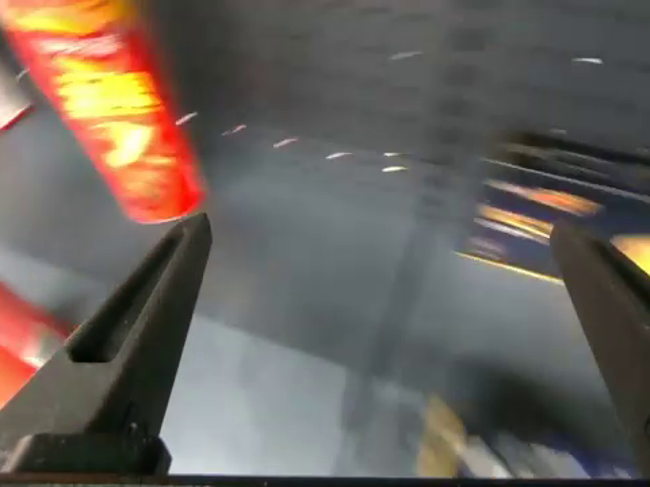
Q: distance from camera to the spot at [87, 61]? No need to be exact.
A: 0.28 metres
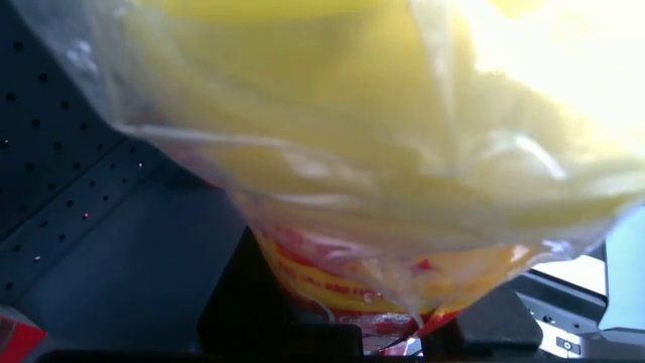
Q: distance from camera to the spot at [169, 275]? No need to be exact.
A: 0.29 metres
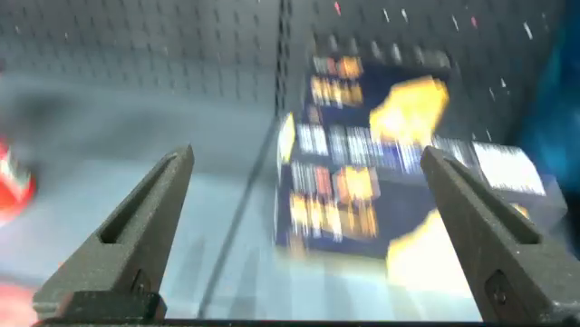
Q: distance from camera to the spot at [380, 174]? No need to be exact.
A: 0.19 metres
